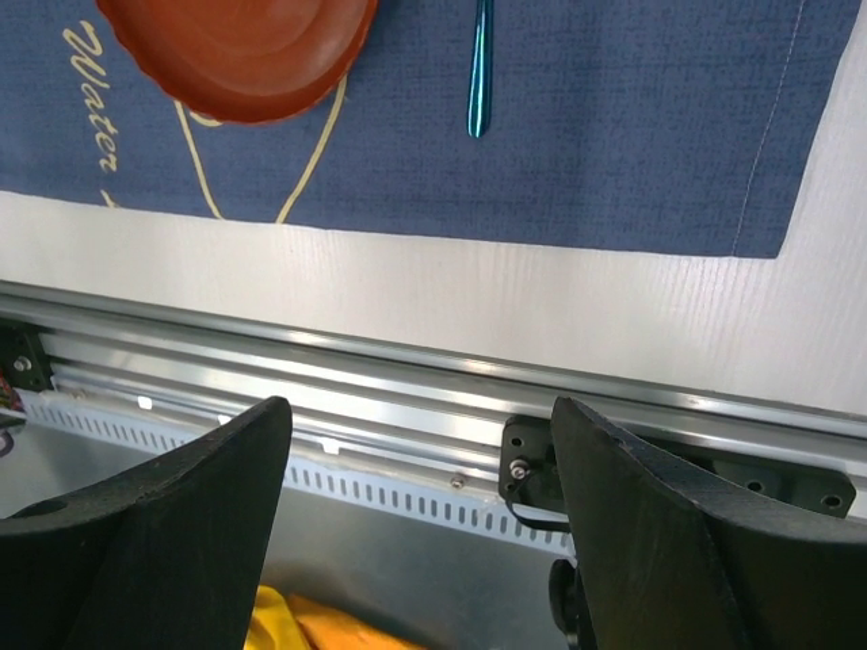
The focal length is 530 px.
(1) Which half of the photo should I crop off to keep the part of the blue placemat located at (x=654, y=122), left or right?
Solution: Left
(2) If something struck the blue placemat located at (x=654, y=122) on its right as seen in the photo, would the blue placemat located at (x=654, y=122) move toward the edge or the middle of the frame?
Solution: The middle
